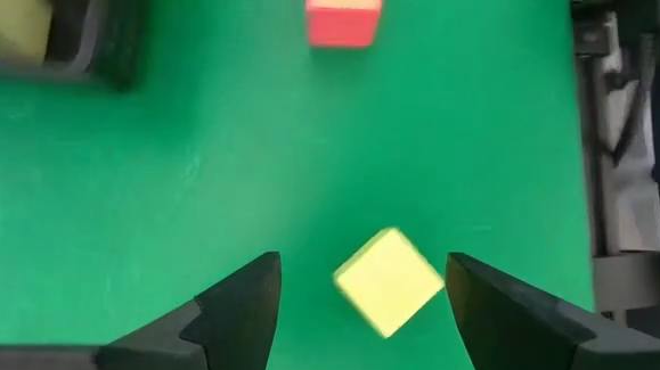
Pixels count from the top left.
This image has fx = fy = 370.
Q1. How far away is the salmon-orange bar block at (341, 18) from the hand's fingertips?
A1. 4.3 inches

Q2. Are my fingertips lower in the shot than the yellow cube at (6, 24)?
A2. yes

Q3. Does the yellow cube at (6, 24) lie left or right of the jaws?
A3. left

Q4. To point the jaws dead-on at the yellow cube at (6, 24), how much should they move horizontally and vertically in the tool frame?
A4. 5.7 inches to the left / 3.0 inches up

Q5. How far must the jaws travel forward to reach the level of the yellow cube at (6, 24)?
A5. 2.8 inches

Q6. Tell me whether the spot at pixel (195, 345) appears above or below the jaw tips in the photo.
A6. below

